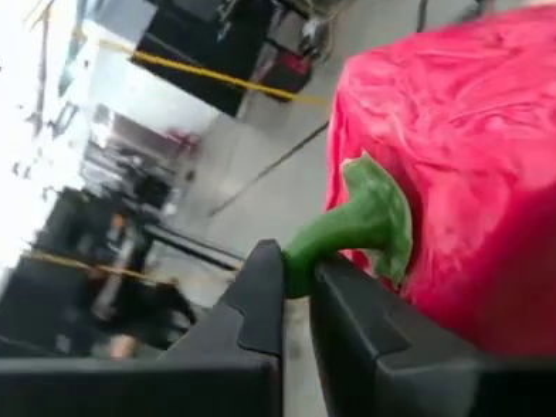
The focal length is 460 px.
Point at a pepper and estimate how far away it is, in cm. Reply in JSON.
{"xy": [366, 224], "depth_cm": 9.5}
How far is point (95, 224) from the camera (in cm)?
275.1
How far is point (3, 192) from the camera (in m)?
4.21
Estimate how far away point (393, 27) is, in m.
3.07
